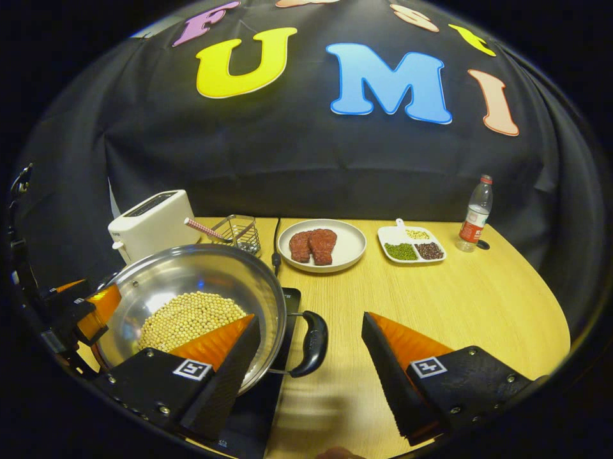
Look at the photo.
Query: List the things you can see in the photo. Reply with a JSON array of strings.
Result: ["metal pan with a black handle", "round yellowish beans", "white toaster", "wire basket", "plate with dark red meat-like pieces", "white divided dish", "plastic bottle", "colorful letters", "black curtain", "wooden table", "gripper fingers"]
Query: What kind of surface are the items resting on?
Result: They are on a light wooden table.
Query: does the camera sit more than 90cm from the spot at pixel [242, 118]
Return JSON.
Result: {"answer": false}
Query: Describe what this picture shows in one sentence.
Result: A two-fingered gripper is held over a table with a metal pan of yellowish beans, a white toaster, a plate of meat-like pieces, a divided dish and a bottle, in front of a dark backdrop with colorful letters.
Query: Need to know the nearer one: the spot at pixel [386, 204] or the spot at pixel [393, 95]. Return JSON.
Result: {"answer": "spot at pixel [393, 95]"}
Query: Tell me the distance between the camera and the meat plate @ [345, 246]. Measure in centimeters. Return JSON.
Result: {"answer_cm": 49}
